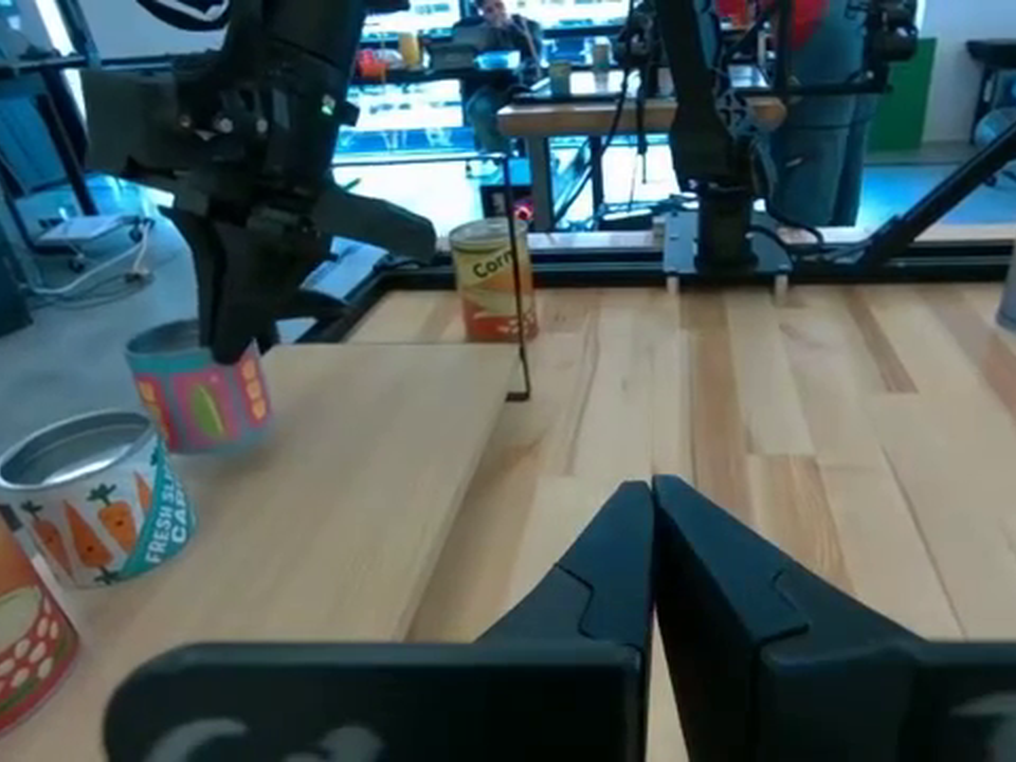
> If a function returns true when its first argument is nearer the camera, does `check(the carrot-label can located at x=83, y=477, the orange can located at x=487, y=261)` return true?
yes
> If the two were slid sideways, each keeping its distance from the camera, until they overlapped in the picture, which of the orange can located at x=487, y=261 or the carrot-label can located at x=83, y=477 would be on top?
the carrot-label can
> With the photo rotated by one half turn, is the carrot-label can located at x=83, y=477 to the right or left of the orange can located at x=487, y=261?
right
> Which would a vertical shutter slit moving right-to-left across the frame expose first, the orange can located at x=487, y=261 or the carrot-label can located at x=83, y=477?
the orange can
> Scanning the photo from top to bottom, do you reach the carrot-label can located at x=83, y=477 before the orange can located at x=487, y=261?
no
